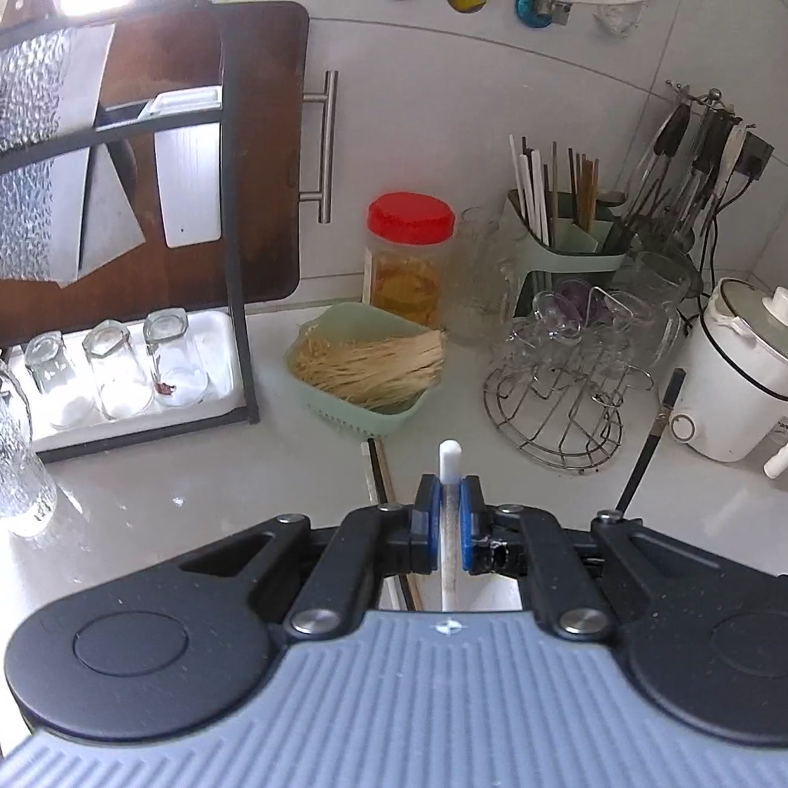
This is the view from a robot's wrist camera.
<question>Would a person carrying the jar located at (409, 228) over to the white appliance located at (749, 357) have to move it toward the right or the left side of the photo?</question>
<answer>Right</answer>
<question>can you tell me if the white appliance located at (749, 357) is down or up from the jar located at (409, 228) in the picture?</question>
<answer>Down</answer>
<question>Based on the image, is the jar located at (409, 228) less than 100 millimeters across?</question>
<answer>Yes</answer>
